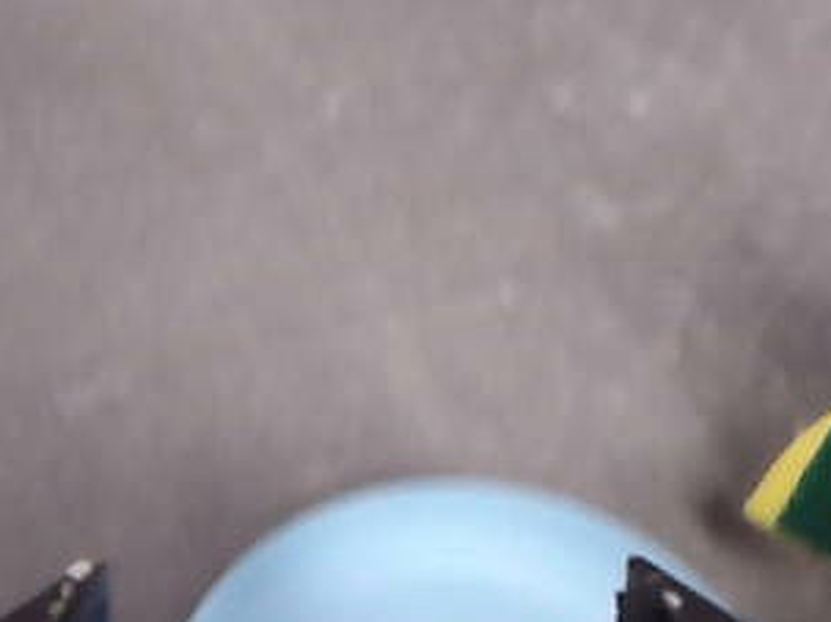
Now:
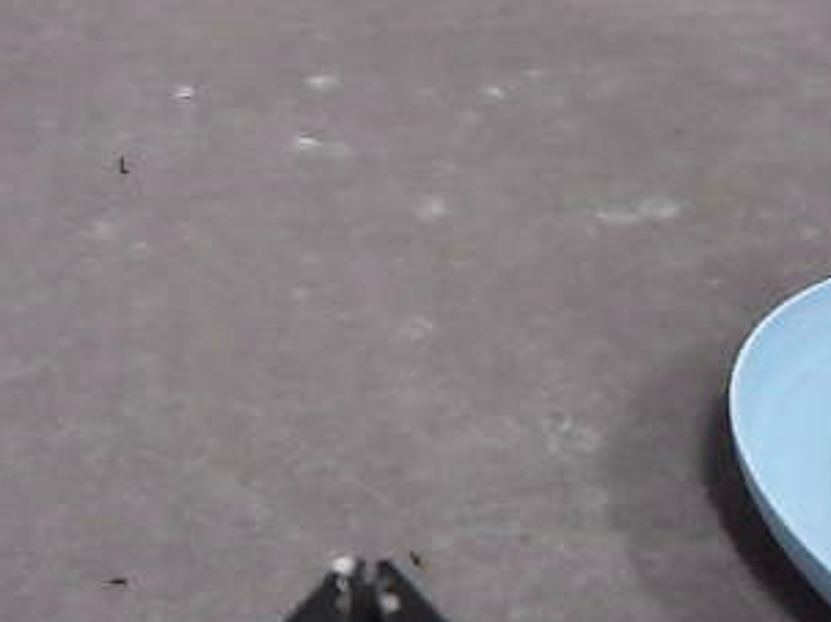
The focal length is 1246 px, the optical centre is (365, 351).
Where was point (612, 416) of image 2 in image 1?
out of view
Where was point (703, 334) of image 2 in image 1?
[147, 580]
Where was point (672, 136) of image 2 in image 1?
[135, 247]
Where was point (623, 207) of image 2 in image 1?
[80, 380]
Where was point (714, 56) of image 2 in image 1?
[183, 95]
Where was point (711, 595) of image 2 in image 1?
out of view
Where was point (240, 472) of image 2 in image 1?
out of view
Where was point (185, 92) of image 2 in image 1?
out of view
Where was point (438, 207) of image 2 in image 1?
out of view
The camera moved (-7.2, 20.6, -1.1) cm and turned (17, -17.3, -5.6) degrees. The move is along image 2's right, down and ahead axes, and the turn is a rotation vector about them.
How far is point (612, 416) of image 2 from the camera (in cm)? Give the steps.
In image 1: out of view, so can't triangulate
Depth ≈ 36.5 cm
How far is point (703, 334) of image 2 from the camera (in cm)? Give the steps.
In image 1: (147, 580)
Lens distortion: small
Without the rotation = (147, 580) rotated by (-17, 17.3, 5.6) degrees = (483, 988)
Shift in y = 988 − 334 = 654 px
Pixels from centre = 988 − 351 = 637 px
Depth = (focal length × move down − pixels from centre × move ahead) / shift = (1246 × 20.6 − 637 × (-1.1)) / 654 = (25667.6 − (-700.7)) / 654 = 26368.3 / 654 = 40.3 cm
